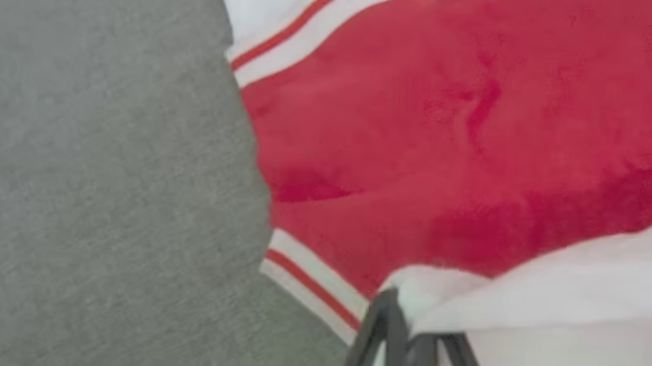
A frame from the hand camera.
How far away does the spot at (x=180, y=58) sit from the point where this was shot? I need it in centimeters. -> 25.4 cm
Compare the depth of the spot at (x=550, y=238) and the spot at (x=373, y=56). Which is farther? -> the spot at (x=373, y=56)
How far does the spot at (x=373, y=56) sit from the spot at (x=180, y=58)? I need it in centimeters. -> 8.7 cm
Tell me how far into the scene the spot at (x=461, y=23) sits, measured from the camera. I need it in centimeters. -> 22.3 cm
